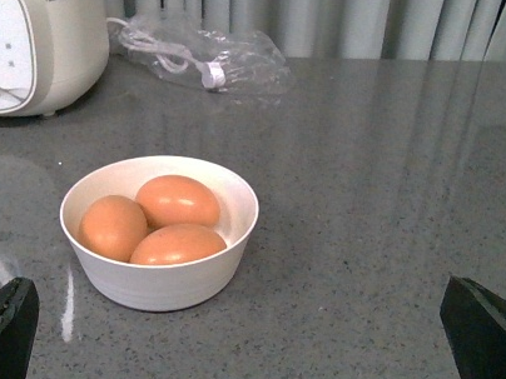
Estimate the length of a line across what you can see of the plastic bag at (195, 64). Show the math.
Actual size: about 7.0 cm
Opposite edges: (190, 87), (204, 30)
Apparent size = sqrt((204 - 190)^2 + (87 - 30)^2) = 59 px
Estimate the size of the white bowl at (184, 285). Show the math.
Actual size: about 10.9 cm
Opposite edges: (65, 233), (249, 233)
Apparent size = 249 - 65 = 184 px
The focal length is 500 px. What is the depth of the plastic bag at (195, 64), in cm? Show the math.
Depth = focal length * actual size / apparent size = 500 * 7.0 / 59 = 59.3 cm
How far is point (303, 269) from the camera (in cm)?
32.1
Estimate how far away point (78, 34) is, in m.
0.492
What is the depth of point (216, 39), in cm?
58.5
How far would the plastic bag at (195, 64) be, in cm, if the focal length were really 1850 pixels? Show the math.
Depth = focal length * actual size / apparent size = 1850 * 7.0 / 59 = 219.5 cm
